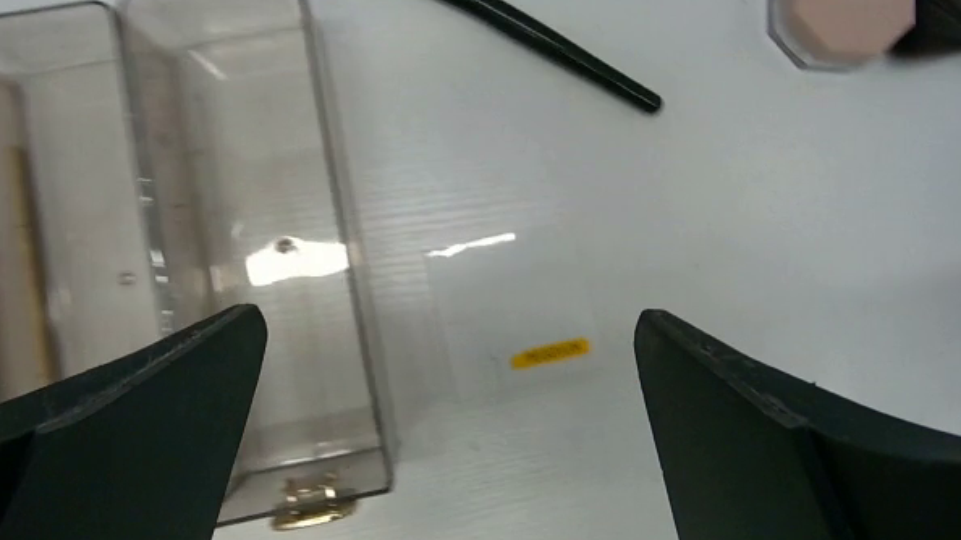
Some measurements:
From the camera's view, which side of the gripper is the pink compact at <845, 0> not on, left or right?
Answer:
Left.
Interpolating halfway from the black brush at <495, 4> toward the pink compact at <845, 0>, is the new point to the left or right of where you started?
Answer:
Right.
